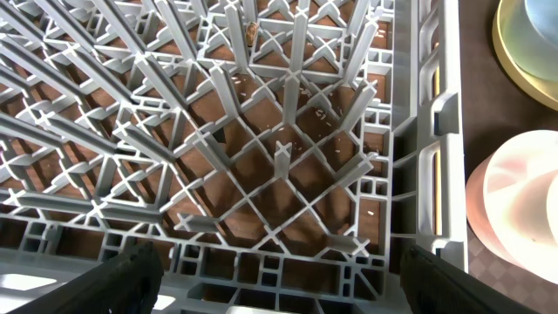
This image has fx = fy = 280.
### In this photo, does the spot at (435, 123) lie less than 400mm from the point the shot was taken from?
Yep.

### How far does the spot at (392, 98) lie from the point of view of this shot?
276mm.

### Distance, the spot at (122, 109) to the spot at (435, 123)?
274mm.

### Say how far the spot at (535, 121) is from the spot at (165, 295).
370mm.

